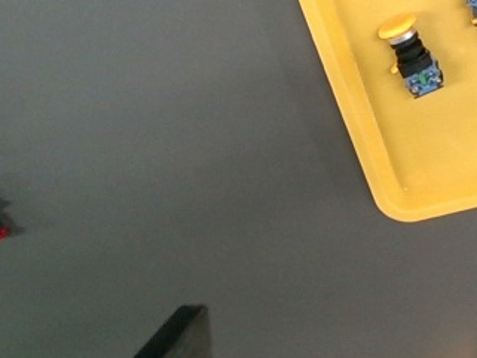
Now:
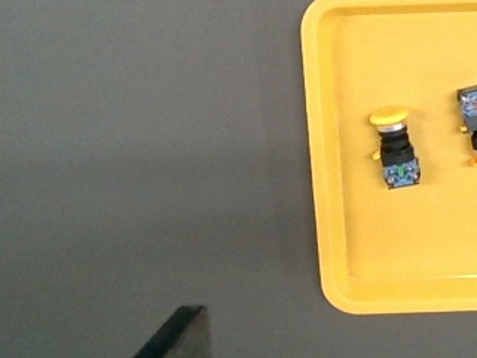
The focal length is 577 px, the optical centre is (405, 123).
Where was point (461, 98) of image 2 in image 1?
out of view
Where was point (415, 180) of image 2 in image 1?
[439, 84]
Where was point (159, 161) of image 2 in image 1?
[194, 121]
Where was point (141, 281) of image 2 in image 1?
[214, 231]
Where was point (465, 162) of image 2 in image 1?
out of view
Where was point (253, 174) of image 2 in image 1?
[283, 113]
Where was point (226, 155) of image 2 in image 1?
[253, 101]
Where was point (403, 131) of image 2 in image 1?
[414, 38]
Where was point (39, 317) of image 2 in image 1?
[138, 278]
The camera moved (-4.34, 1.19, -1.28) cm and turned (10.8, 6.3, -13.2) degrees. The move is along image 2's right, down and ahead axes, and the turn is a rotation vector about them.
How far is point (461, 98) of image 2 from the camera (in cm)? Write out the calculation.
Same point in image 1: out of view, so can't triangulate
Depth ≈ 55.6 cm
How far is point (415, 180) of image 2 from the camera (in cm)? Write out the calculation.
Same point in image 1: (439, 84)
Lens distortion: small
Without the rotation = (439, 84) rotated by (-10.8, -6.3, 13.2) degrees = (371, 194)
Parallax in x = 371 - 415 = -44 px
Pixels from centre = 371 - 405 = -34 px
Depth = (focal length * move right - pixels from centre * move ahead) / parallax = (577 * (-4.34) - (-34) * (-1.28)) / (-44) = (-2504.18 - 43.52) / (-44) = -2547.7 / (-44) = 57.9 cm
